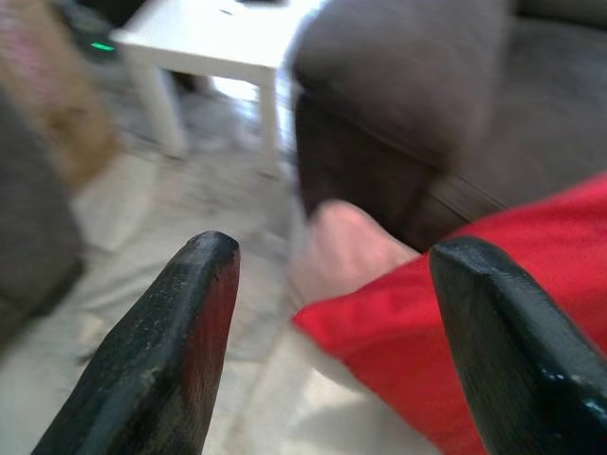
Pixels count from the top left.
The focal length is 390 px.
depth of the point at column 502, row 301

6.8 centimetres

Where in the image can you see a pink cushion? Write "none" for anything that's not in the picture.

column 345, row 241

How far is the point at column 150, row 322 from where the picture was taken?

6.3 centimetres

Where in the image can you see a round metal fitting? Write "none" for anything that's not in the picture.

none

